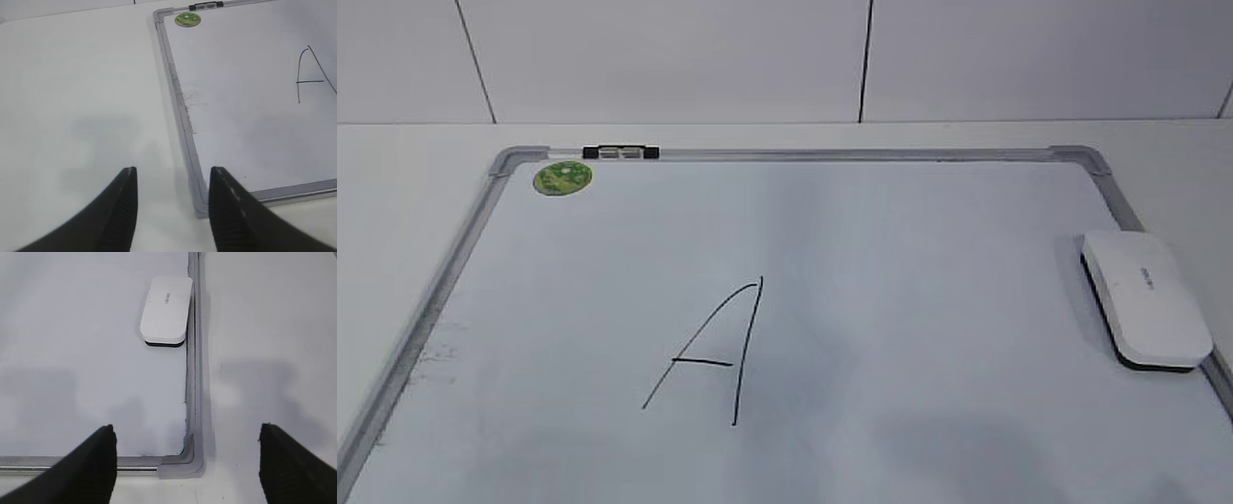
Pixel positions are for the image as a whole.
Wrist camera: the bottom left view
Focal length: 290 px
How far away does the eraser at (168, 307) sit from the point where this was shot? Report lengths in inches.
Depth: 15.9in.
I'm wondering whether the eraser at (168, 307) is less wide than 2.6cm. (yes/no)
No.
